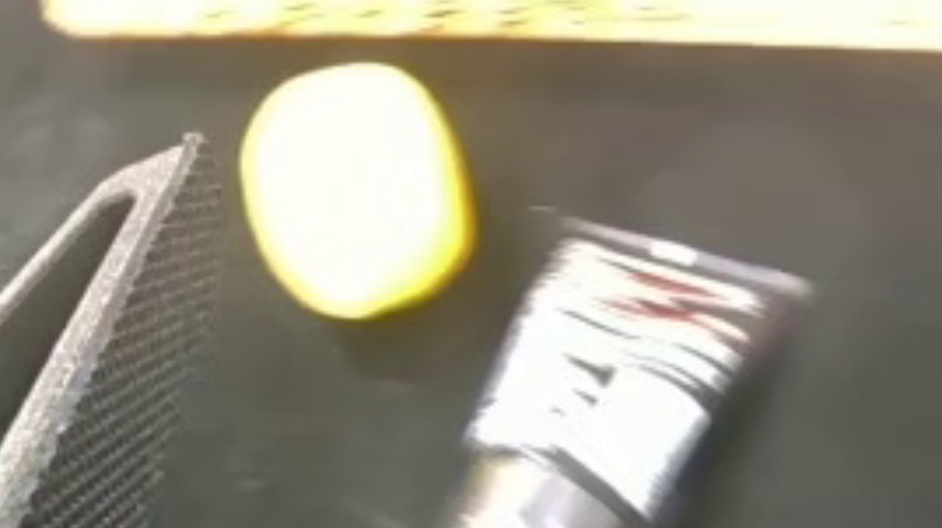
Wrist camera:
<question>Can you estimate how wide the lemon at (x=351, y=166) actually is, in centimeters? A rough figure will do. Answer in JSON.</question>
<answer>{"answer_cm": 6}</answer>
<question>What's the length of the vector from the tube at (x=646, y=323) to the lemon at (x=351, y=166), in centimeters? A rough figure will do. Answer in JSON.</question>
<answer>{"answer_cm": 9}</answer>
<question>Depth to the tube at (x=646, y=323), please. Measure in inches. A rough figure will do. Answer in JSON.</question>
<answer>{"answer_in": 13}</answer>
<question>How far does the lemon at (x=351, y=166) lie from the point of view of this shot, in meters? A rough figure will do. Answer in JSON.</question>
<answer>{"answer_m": 0.33}</answer>
